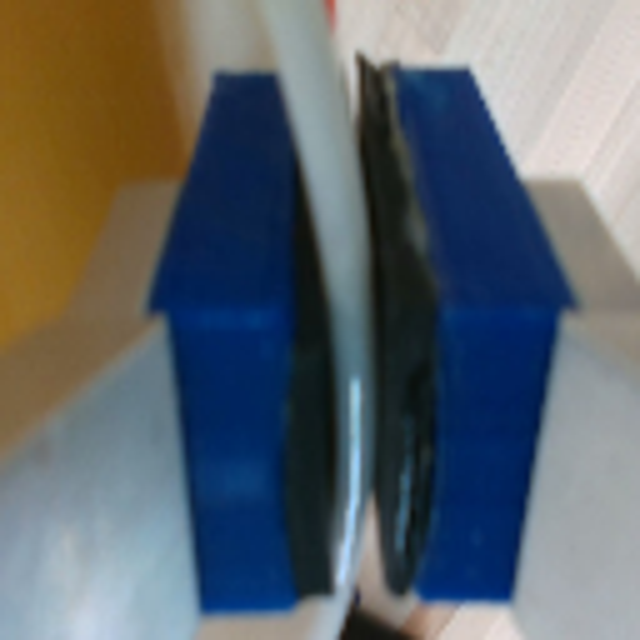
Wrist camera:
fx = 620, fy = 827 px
Q: What's the range from the camera to the point at (567, 77)? A rough figure will do.
A: 35 centimetres
Q: In this photo, does the point at (572, 57) lie less than 50 centimetres from the point the shot was taken from?
A: yes
Q: What is the depth value of the point at (622, 212)? A rough figure will do.
A: 38 centimetres
Q: Tell me if the point at (602, 57) is nearer to the camera than 61 centimetres.
A: yes
